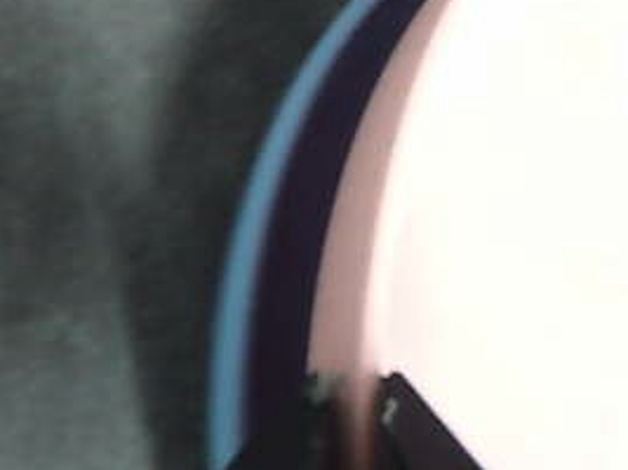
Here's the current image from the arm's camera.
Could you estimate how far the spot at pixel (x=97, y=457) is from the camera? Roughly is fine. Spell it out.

seventeen centimetres

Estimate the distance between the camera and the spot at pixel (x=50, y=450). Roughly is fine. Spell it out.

seventeen centimetres

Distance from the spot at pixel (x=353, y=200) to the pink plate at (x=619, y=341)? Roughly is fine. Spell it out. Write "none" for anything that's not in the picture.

eleven centimetres

